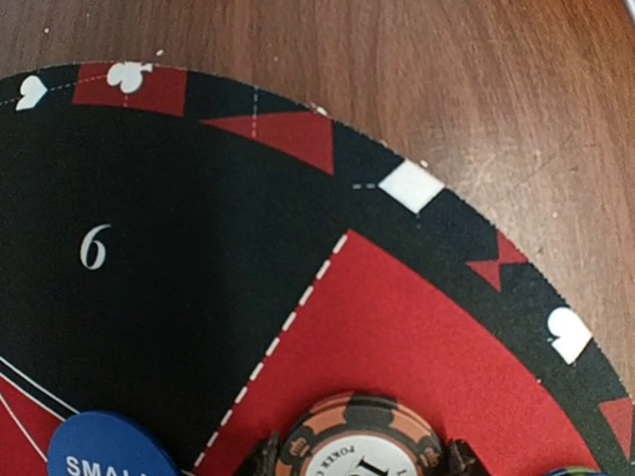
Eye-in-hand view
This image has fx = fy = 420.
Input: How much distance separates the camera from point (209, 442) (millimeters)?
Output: about 99 millimeters
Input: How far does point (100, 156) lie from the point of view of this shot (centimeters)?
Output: about 11.4 centimeters
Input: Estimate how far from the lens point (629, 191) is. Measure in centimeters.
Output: about 10.2 centimeters
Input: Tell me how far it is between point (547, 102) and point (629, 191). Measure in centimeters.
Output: about 3.7 centimeters
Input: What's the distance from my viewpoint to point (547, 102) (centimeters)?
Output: about 10.8 centimeters
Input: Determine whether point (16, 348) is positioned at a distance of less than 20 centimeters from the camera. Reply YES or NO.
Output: YES
